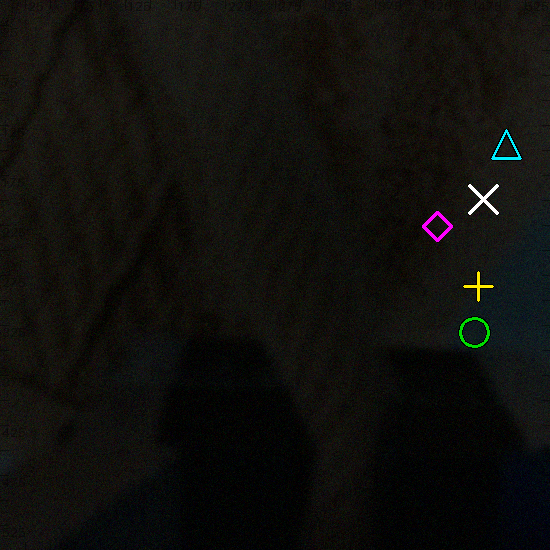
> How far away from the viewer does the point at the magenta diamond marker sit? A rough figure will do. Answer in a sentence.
The point at the magenta diamond marker is at a depth of 10 cm.
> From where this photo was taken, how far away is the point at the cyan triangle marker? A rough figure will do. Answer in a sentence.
Seen from the camera, the point at the cyan triangle marker lies at a depth of 10 cm.
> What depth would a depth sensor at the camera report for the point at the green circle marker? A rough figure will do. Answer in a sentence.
Looking through the camera, the point at the green circle marker is about 12 cm away.
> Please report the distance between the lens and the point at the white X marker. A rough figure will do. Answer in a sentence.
The distance from the camera to the point at the white X marker is 10 cm.
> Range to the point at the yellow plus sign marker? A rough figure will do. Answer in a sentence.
The camera is separated from the point at the yellow plus sign marker by 11 cm.
